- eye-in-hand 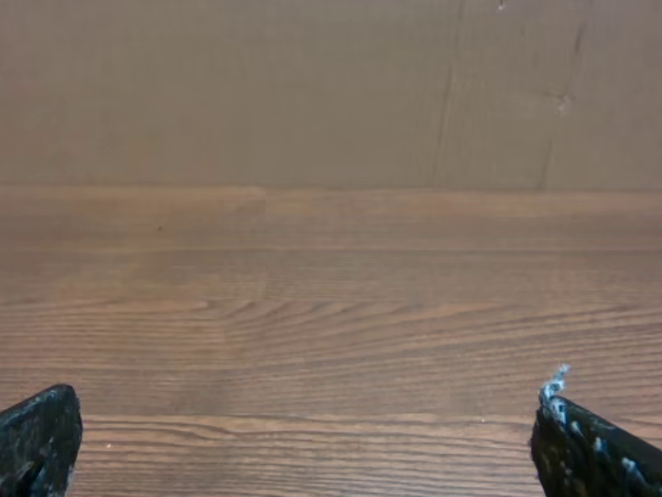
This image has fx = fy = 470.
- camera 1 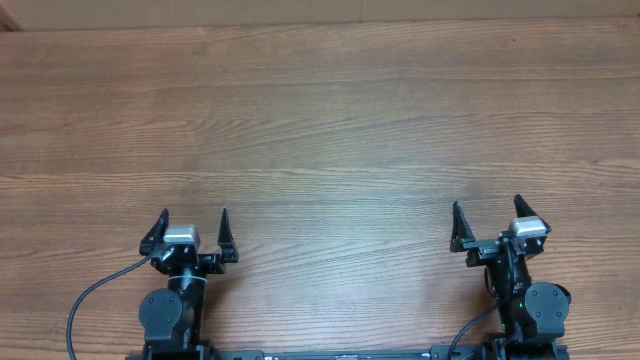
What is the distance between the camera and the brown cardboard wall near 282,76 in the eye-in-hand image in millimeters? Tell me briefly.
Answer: Somewhere near 556 millimeters.
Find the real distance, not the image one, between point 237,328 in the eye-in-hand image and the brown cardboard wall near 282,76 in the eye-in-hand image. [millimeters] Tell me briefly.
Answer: 327 millimeters
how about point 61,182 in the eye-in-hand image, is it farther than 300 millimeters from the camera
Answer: yes
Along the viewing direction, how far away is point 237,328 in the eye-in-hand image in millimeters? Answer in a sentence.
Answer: It's 370 millimeters away.
